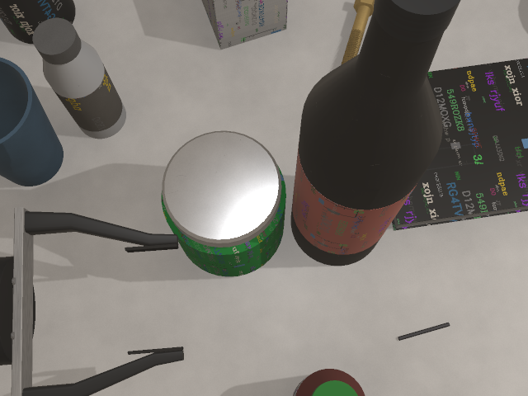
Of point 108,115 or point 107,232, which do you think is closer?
point 107,232

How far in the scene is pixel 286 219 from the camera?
0.498 metres

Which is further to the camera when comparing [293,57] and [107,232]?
[293,57]

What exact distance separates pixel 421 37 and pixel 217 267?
27.0 cm

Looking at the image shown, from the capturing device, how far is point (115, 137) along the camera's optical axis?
524 mm

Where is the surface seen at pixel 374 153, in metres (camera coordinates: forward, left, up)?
(0.290, -0.054, 0.022)

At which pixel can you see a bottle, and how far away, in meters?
[79,78], 0.437 meters

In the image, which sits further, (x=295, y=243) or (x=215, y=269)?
(x=295, y=243)

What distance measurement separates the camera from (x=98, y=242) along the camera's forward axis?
0.493 m

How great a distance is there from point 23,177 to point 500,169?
1.283 feet

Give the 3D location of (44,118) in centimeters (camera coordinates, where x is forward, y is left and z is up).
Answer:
(45.8, 16.9, 6.1)

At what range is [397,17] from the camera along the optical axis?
0.700 ft

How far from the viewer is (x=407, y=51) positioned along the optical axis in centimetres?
23.0

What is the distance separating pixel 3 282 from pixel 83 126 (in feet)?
0.589

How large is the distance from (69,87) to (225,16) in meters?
0.149

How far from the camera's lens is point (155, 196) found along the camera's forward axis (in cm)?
50.5

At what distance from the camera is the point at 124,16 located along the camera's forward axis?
56.5 cm

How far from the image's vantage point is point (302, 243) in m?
0.472
